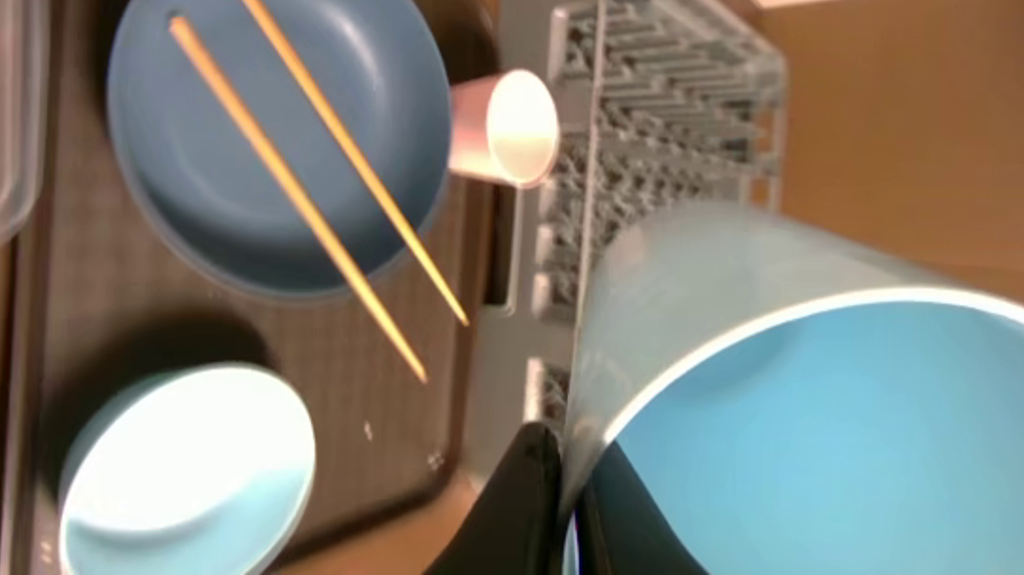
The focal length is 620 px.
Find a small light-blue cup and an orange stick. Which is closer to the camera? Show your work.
Small light-blue cup: pixel (868, 425), depth ≈ 11.6 cm
Orange stick: pixel (181, 29), depth ≈ 31.6 cm
Depths: 11.6 < 31.6
Closer: small light-blue cup
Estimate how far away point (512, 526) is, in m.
0.062
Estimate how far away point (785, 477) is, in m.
0.124
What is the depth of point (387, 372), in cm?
45.5
